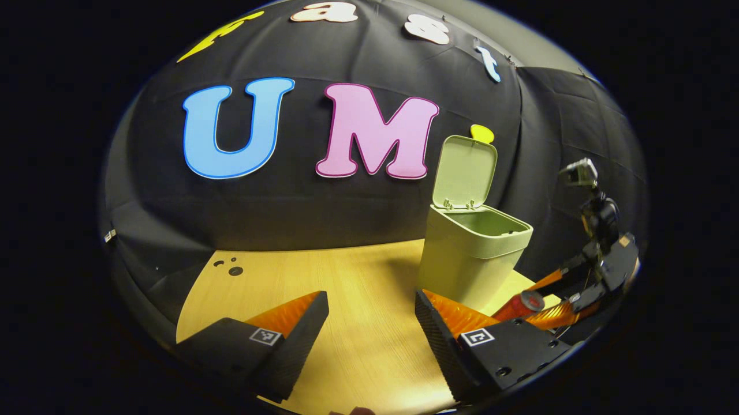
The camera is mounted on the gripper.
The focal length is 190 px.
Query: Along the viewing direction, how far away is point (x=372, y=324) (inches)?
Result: 13.9
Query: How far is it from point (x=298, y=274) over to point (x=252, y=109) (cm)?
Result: 54.9
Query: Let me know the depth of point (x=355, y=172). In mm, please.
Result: 517
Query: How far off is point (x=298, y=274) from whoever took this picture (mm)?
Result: 504
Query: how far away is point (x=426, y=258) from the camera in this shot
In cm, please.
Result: 43.3
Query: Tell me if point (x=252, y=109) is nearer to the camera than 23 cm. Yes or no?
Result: no
